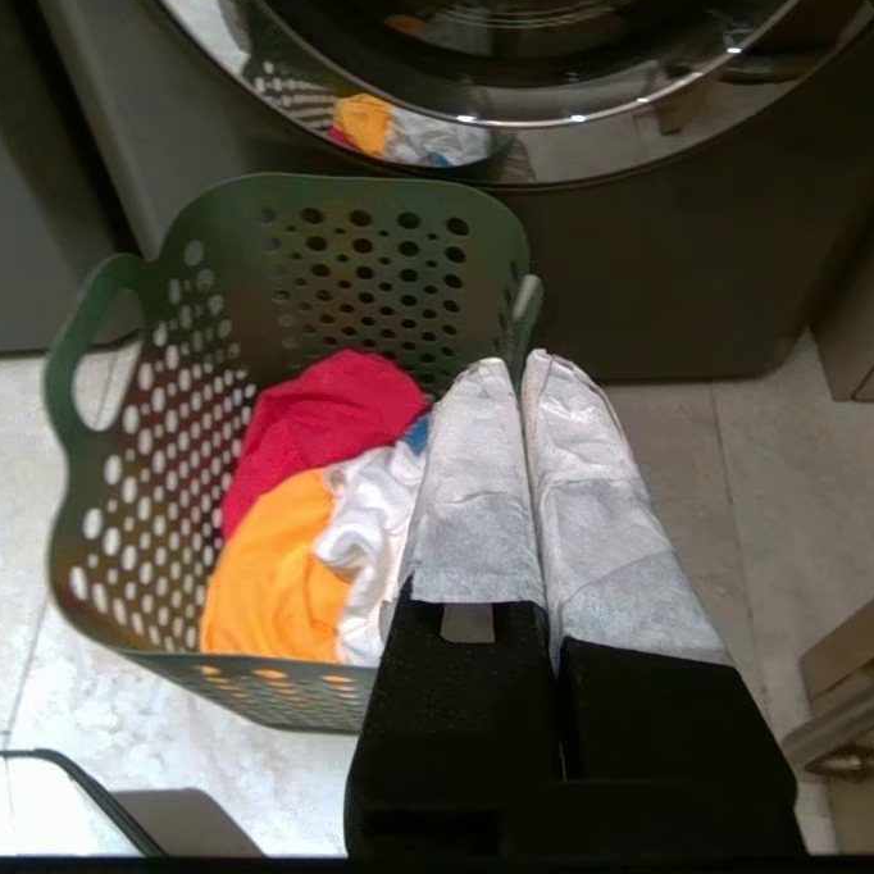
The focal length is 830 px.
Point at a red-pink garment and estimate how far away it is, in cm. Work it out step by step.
Position in the image: (340, 410)
Edges: (236, 470), (405, 372)
Span in pixels = √((405 - 236)² + (470 - 372)²) = 195 px
Actual span ≈ 17.9 cm
Depth = focal length · actual span / span in pixels = 830 · 17.9 / 195 = 76.2 cm
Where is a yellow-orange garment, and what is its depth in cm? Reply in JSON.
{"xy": [277, 593], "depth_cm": 67.9}
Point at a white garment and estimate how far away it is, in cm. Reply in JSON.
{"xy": [374, 481], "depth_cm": 68.9}
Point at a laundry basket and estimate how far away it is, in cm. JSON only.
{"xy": [312, 267], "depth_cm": 71.3}
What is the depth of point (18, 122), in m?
0.673
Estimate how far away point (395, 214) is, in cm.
66.5
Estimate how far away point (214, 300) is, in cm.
69.0
